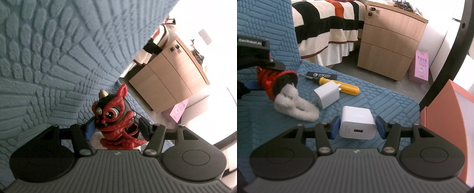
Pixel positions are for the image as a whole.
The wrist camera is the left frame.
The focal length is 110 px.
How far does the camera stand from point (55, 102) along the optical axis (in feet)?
0.38

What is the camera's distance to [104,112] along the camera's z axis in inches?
4.70

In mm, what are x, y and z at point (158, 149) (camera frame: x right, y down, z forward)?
(26, 37, 62)

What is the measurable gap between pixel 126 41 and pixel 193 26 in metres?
1.11

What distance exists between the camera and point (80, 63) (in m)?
0.10

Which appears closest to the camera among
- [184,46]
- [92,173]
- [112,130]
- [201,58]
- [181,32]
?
[92,173]

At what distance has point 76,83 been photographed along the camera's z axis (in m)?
0.13

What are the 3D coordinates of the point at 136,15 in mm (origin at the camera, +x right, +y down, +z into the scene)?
(20, -86, 101)

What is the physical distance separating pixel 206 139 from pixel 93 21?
3.225ft

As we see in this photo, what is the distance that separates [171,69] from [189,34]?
53.6cm

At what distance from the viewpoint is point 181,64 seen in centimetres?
64.8

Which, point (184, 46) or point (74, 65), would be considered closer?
point (74, 65)

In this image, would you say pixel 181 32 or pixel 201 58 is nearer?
pixel 201 58

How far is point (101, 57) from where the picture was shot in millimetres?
126

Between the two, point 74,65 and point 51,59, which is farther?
point 74,65

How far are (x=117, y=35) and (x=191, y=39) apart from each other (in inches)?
44.14

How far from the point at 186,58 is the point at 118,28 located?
70.3 cm

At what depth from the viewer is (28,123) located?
3.37 inches

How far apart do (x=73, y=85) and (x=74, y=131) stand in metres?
0.06

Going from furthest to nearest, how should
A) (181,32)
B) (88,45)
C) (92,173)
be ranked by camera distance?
1. (181,32)
2. (88,45)
3. (92,173)

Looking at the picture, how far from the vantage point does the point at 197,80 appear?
63.2 centimetres

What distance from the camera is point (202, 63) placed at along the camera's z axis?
2.336 ft

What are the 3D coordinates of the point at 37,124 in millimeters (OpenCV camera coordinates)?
(-99, 38, 102)
